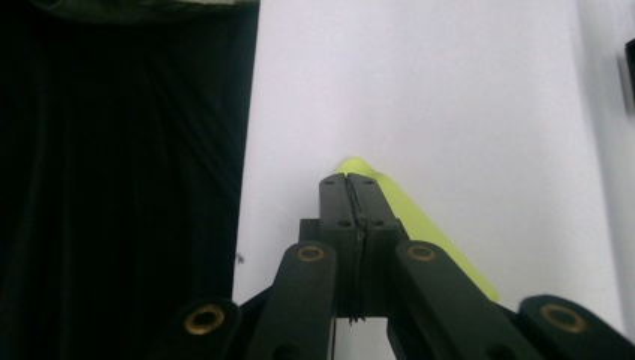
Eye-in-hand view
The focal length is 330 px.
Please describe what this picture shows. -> The picture shows a closed black gripper above a yellow-green object on a white surface, with dark fabric to the left.
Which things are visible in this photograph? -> A black gripper, a yellow-green object, a white surface and dark fabric are visible.
The point located at (420, 221) — depth? Answer in a sentence. -> The estimated depth of the point located at (420, 221) from the camera is 11.4 centimeters.
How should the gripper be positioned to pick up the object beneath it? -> Open the jaws and align them across its narrower side.
So is the spot at pixel (354, 117) further from the camera than 22 centimeters, would you say? Answer yes or no. -> No.
The spot at pixel (500, 53) vs the spot at pixel (357, 287): is the first one nearer the camera? Answer yes or no. -> No.
I need to know which is nearer the camera, the spot at pixel (141, 201) or the spot at pixel (280, 53). Answer in a sentence. -> Between the spot at pixel (141, 201) and the spot at pixel (280, 53), the one closer to the camera is the spot at pixel (280, 53).
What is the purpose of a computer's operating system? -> It manages the computer's hardware and allows other programs to run.
